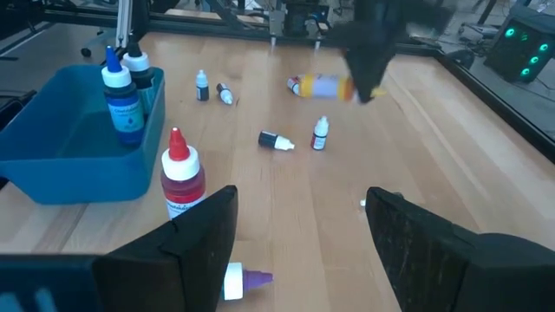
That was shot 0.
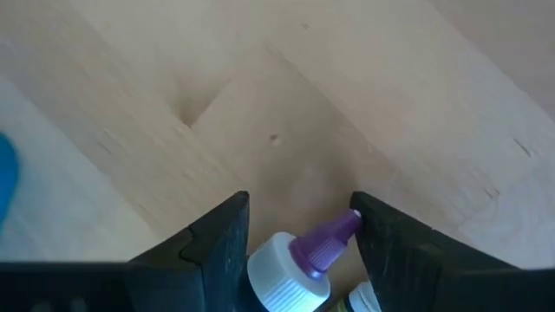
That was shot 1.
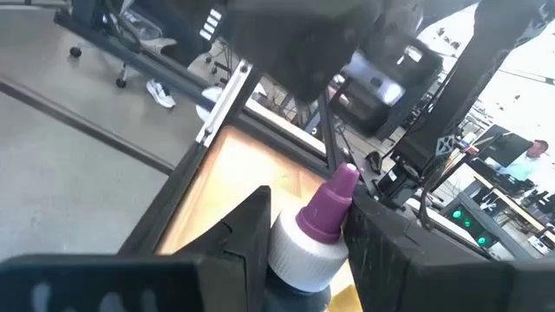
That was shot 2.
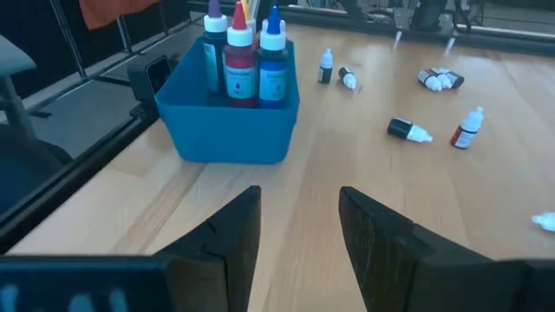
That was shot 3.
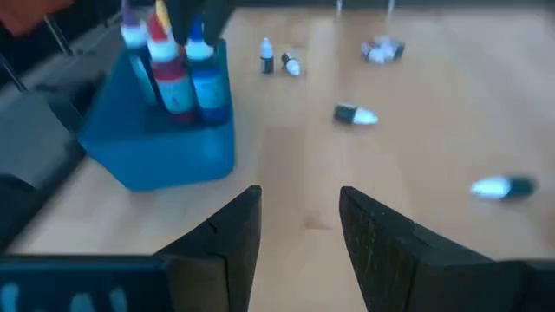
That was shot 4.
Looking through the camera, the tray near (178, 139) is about 22.0 centimeters away.
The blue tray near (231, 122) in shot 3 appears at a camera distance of 23.9 centimeters.
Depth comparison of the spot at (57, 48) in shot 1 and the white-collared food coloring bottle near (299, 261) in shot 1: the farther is the spot at (57, 48) in shot 1.
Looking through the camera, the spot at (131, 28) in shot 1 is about 10.5 centimeters away.
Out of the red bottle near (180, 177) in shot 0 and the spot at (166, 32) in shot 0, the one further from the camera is the spot at (166, 32) in shot 0.
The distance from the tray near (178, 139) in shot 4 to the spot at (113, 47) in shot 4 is 278.1 centimeters.
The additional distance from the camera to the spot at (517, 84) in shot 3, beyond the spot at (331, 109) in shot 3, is 8.6 centimeters.
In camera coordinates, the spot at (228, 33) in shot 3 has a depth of 29.4 centimeters.
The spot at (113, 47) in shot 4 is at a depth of 244.9 centimeters.
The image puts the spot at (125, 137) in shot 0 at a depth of 33.9 centimeters.
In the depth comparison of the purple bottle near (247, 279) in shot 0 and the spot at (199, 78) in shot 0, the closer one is the purple bottle near (247, 279) in shot 0.
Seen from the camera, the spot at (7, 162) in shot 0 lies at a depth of 22.2 centimeters.
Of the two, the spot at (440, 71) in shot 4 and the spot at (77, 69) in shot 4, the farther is the spot at (77, 69) in shot 4.
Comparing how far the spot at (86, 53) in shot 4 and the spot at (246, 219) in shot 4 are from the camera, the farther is the spot at (86, 53) in shot 4.
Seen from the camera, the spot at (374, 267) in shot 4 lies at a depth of 7.8 centimeters.
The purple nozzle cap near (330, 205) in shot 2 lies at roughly 9.0 centimeters from the camera.
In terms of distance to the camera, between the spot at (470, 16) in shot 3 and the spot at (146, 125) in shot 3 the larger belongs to the spot at (470, 16) in shot 3.
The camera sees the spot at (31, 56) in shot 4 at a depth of 204.8 centimeters.
